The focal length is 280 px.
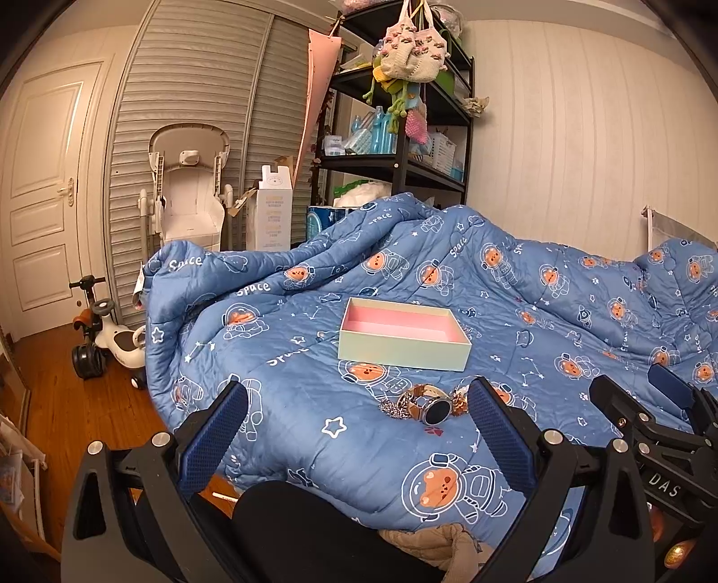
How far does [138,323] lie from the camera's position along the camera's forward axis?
1.23m

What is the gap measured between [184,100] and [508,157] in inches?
75.87

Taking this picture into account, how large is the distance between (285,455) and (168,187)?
4.877 ft

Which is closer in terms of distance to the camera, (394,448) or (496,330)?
(394,448)

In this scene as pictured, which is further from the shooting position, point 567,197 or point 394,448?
point 567,197

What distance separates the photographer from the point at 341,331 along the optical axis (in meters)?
0.40

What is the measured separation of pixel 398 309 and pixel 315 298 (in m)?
0.20

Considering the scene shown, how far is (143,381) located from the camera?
1004 millimetres

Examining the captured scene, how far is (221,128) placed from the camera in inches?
50.40

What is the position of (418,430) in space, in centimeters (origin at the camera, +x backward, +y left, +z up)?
(-28.0, -6.7, -14.4)

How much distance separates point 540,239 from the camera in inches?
51.20

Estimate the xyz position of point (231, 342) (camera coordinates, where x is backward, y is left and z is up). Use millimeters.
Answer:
(-393, 198, -63)

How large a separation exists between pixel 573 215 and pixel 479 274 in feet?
3.41

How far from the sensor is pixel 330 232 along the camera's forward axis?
0.79 meters

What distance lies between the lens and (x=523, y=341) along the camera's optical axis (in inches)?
19.95

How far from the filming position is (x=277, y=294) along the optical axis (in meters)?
0.58

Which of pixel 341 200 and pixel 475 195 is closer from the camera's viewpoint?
pixel 341 200

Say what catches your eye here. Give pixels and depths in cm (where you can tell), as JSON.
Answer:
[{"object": "tall carton", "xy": [274, 215], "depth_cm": 81.7}, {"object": "white high chair", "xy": [189, 188], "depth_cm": 123.5}, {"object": "ride-on toy", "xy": [106, 341]}, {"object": "round watch", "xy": [433, 408], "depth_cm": 29.8}]
